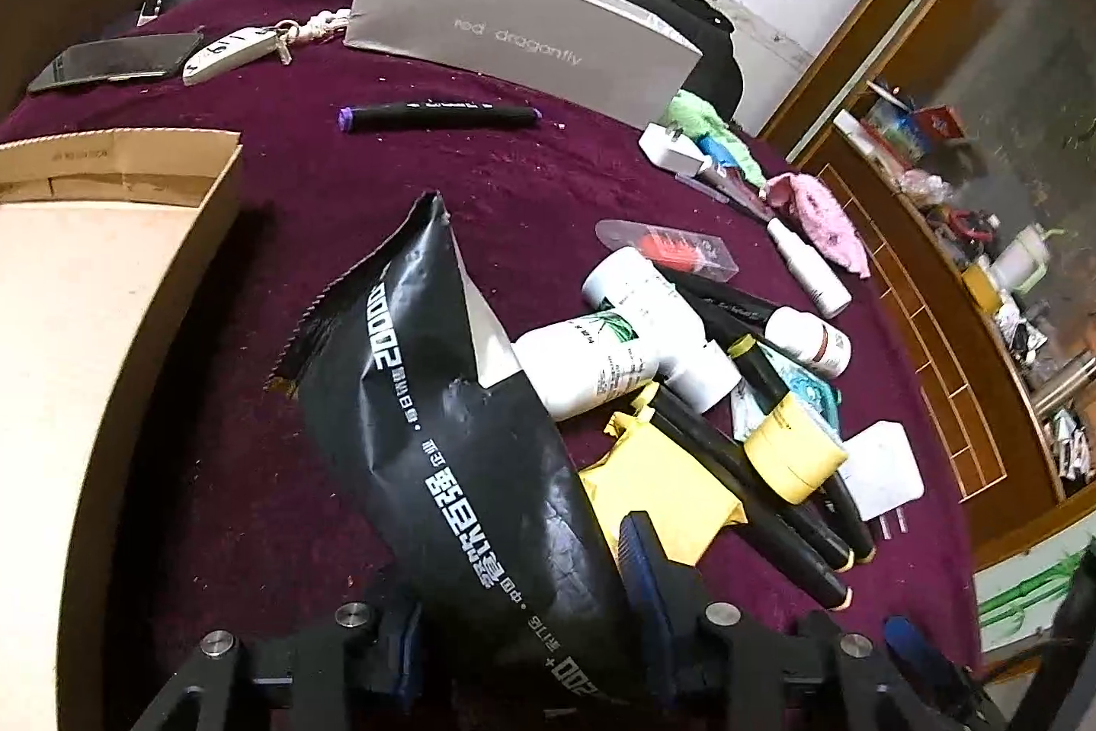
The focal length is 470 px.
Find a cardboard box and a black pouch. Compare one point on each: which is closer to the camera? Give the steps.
Cardboard box: pixel (516, 17), depth ≈ 26.4 cm
Black pouch: pixel (427, 420), depth ≈ 8.3 cm
Comparison: 8.3 < 26.4
Closer to the camera: black pouch
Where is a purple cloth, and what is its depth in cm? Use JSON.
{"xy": [241, 537], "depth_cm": 11.3}
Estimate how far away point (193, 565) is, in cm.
10.2
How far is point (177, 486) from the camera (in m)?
0.110
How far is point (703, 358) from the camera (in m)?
0.188
